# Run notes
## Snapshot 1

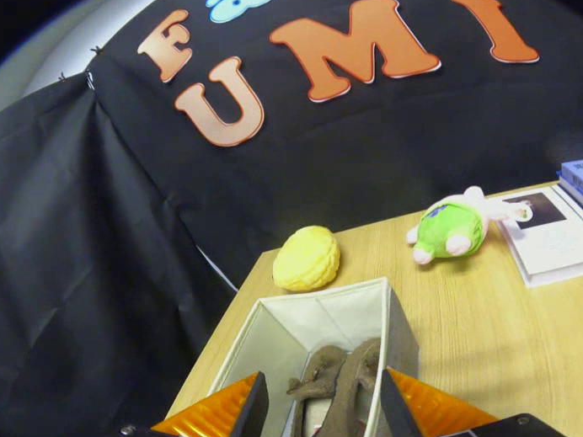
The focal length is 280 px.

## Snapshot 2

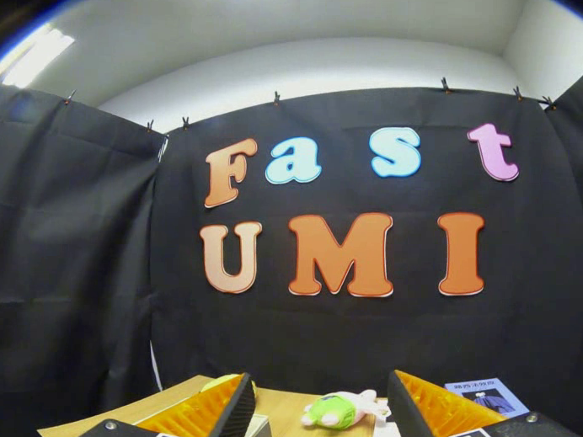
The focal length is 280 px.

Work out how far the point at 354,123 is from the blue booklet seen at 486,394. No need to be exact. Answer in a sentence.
The estimated distance from the blue booklet seen at 486,394 to the point at 354,123 is 46 inches.
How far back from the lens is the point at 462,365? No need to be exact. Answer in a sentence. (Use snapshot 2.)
The point at 462,365 has a depth from the camera of 26 inches.
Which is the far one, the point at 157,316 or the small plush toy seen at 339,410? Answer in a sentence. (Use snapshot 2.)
Comparing how far the point at 157,316 and the small plush toy seen at 339,410 are from the camera, the farther is the point at 157,316.
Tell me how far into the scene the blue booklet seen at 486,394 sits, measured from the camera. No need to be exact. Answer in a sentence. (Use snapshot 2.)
The range from the camera to the blue booklet seen at 486,394 is 15 inches.
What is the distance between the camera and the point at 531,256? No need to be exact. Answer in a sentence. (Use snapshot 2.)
Measured from the camera, the point at 531,256 is 27 inches away.
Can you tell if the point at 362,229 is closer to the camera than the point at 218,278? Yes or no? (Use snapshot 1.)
Yes
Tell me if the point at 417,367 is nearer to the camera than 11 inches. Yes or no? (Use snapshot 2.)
No
